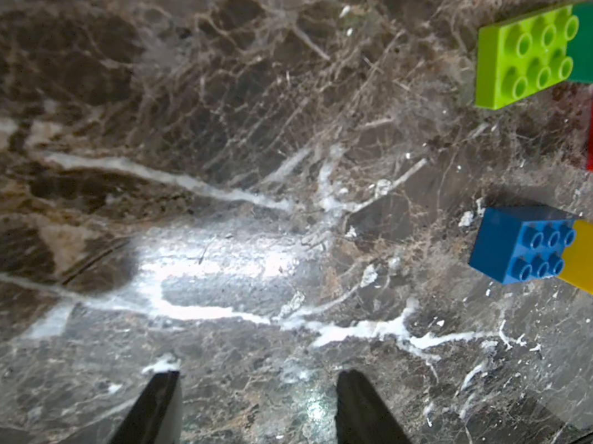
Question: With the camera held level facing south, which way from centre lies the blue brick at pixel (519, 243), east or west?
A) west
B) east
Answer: A

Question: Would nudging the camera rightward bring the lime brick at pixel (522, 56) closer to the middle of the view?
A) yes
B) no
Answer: A

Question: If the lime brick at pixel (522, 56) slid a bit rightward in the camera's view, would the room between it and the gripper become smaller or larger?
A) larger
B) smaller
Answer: A

